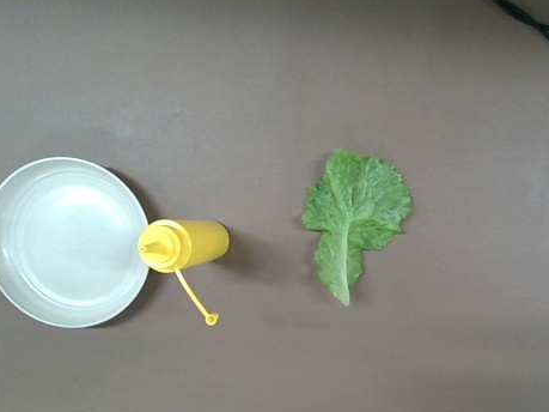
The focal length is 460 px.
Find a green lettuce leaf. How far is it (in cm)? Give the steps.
Position in the image: (352, 216)
Endpoints: (316, 263), (386, 163)
Size in the image = √((386 − 316)² + (263 − 163)²) = 122 px
True size ≈ 14.1 cm
Depth = focal length × true size ÷ size in the image = 460 × 14.1 ÷ 122 = 53.2 cm
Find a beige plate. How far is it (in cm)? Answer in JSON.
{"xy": [59, 241], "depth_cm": 55.3}
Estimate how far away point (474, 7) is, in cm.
52.0
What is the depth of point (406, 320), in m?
0.560
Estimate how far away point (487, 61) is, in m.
0.526
